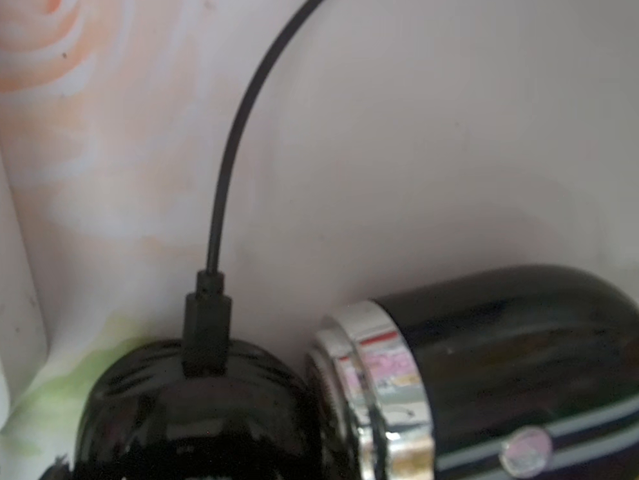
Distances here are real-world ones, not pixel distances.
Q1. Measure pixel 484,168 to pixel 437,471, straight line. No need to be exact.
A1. 3 in

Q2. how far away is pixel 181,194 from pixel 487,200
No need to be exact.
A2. 3 in

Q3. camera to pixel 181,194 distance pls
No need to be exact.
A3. 4 in

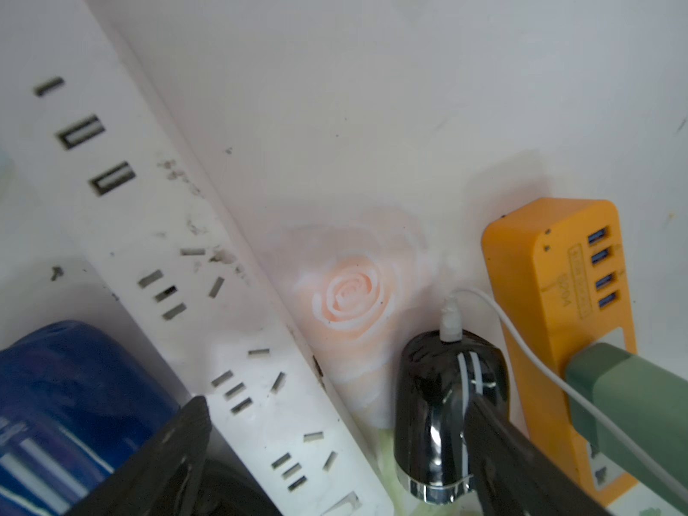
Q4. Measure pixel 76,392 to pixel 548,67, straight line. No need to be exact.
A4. 9 in

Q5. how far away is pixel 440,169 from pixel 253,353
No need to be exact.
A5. 5 in

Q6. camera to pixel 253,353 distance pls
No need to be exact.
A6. 4 in

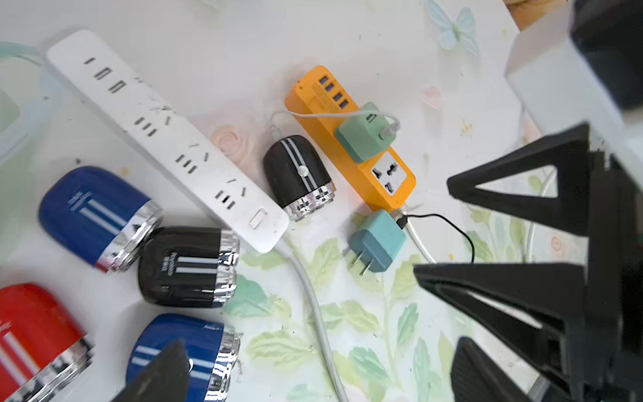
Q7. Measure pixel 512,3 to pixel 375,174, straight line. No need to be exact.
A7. 20 in

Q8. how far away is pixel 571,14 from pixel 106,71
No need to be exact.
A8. 12 in

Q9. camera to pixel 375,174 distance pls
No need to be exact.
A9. 13 in

